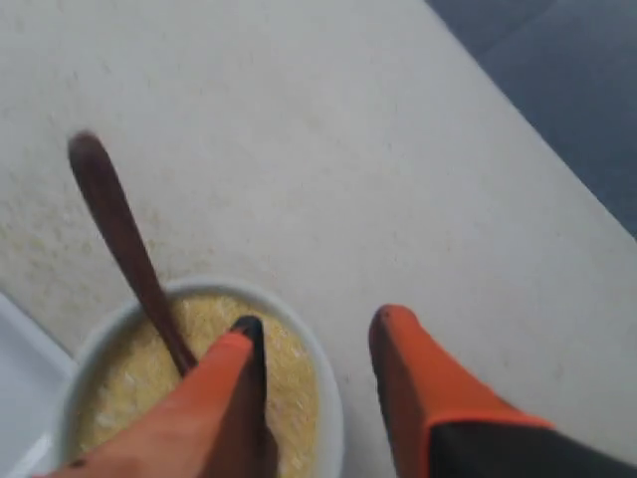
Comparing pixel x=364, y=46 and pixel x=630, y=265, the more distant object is pixel x=630, y=265.
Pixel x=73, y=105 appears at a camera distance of twenty-seven centimetres.
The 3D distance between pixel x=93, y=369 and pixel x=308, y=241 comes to fifteen centimetres.
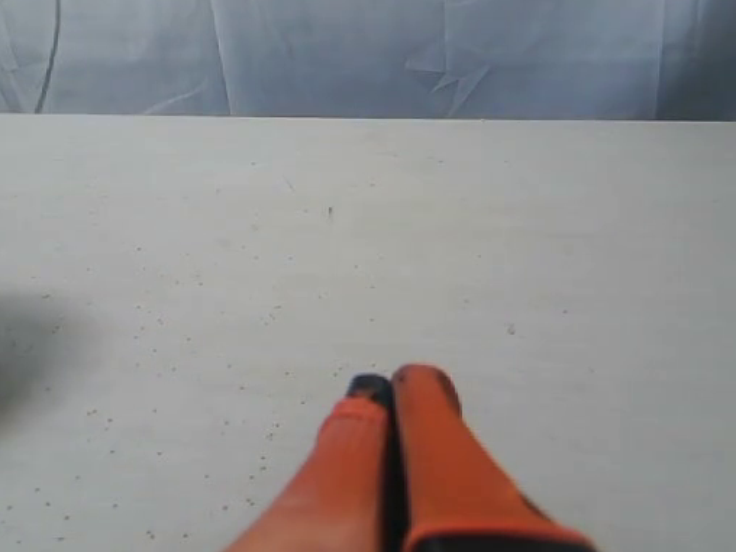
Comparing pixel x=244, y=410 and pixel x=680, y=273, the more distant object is pixel x=680, y=273.
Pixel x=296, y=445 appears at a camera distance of thirty-six centimetres.
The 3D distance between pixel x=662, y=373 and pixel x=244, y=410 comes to twenty-three centimetres.
